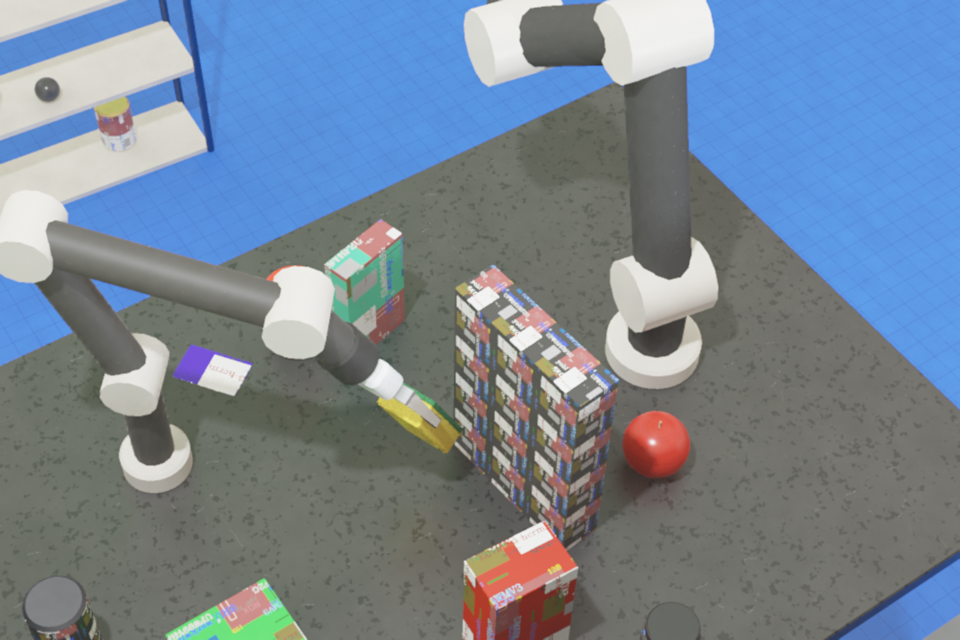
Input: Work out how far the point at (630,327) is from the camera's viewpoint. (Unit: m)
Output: 1.90 m
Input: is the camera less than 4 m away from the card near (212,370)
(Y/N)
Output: Y
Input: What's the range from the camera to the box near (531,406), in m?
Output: 1.67 m
